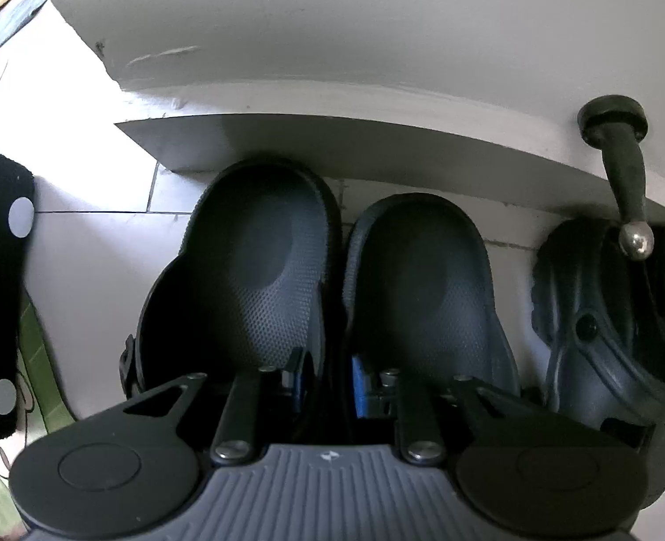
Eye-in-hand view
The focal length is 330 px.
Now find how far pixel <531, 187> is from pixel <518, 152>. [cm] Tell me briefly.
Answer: Straight line: 5.4 cm.
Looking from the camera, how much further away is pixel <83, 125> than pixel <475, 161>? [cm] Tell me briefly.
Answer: Approximately 4.3 cm.
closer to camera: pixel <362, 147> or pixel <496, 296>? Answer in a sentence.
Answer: Pixel <362, 147> is nearer the lens.
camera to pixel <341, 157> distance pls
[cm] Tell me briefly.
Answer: Around 18.1 cm.
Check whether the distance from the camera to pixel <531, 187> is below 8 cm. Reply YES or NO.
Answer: NO
